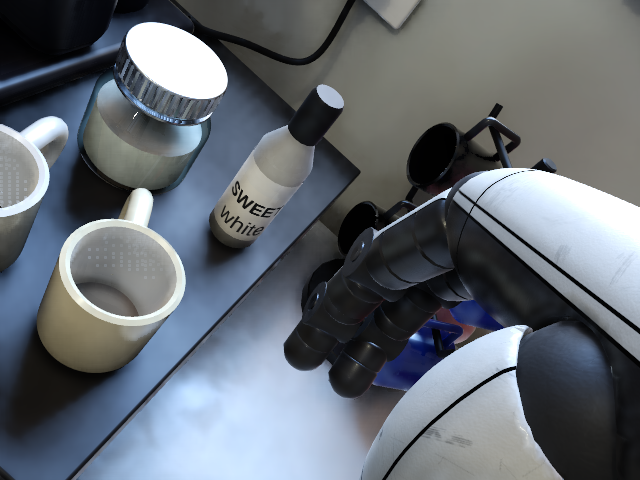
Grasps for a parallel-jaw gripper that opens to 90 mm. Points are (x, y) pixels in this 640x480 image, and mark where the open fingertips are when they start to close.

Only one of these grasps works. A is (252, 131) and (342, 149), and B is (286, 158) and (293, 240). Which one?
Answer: A

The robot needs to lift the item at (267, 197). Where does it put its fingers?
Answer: [[265, 117], [327, 165]]

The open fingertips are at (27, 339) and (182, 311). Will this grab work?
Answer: Yes

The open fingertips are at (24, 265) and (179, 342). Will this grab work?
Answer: Yes

